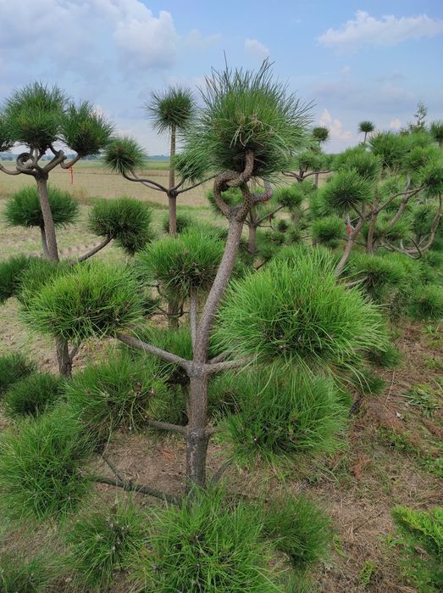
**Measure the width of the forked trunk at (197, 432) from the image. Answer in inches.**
Roughly 2.9 in.

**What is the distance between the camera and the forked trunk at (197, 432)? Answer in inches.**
Roughly 77.5 in.

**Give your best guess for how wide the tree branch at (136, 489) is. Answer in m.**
Roughly 0.032 m.

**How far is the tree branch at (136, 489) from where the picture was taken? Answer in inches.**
Roughly 83.1 in.

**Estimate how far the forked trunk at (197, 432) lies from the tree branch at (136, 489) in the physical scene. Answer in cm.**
Roughly 38.9 cm.

